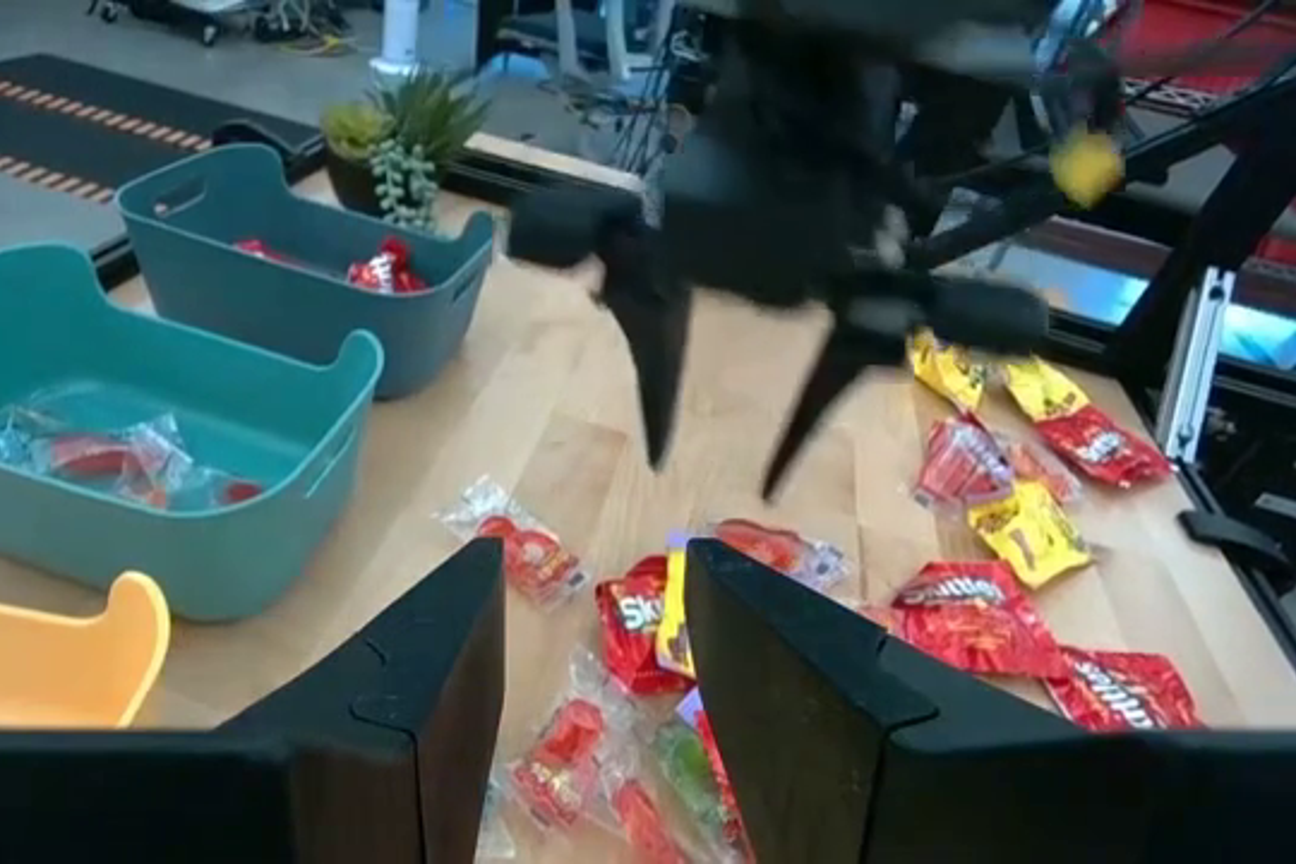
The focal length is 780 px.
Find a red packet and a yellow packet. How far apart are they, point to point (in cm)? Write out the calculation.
Red packet: at (1124, 694), depth ≈ 35.6 cm
Yellow packet: at (1023, 526), depth ≈ 44.1 cm
Difference in the image plane ≈ 6.9 cm
Depth difference = 44.1 − 35.6 = 8.5 cm
Distance = √(difference in the image plane² + depth difference²) = √(6.9² + 8.5²) = 10.9 cm
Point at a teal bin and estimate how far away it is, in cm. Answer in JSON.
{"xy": [272, 411], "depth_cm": 39.8}
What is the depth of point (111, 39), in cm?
375.8
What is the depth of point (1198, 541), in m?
0.485
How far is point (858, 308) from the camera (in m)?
0.258
